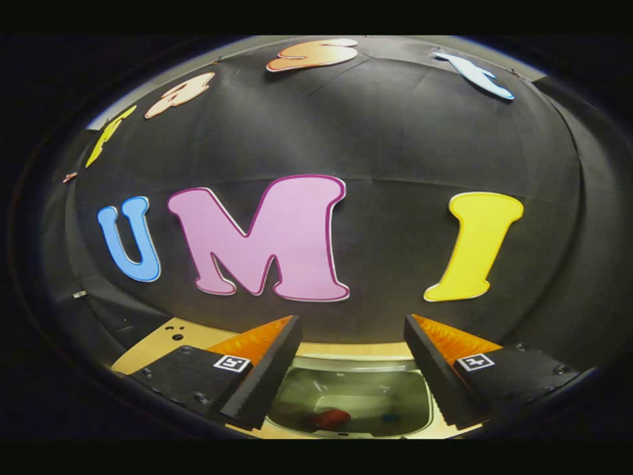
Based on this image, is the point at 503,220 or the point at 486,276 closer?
the point at 503,220

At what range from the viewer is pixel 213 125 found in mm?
310

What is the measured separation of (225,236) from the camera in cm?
37.8

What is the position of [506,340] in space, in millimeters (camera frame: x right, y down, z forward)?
(664, 430, 416)

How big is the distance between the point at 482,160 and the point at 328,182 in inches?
11.10

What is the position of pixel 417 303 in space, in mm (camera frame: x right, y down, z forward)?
(214, 163, 390)

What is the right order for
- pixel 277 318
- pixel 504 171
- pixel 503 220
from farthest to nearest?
pixel 277 318 > pixel 503 220 > pixel 504 171

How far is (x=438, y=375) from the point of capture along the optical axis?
0.065m

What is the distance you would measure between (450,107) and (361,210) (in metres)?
0.275

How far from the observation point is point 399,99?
0.250m

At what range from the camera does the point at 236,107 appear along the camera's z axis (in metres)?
0.295

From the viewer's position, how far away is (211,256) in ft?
1.326

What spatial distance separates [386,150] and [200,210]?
1.182 feet

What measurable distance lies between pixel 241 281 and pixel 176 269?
20.9cm

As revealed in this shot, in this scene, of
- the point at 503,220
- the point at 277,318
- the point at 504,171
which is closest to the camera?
the point at 504,171

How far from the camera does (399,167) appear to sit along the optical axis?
29.3cm

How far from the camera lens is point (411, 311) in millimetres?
402

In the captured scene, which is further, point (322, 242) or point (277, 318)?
point (277, 318)

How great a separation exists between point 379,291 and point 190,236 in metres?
0.421

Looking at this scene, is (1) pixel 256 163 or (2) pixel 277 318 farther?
(2) pixel 277 318

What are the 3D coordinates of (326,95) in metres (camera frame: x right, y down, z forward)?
(0.004, -0.268, 0.270)

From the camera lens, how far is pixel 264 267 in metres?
0.396

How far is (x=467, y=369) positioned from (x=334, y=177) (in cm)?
31.7
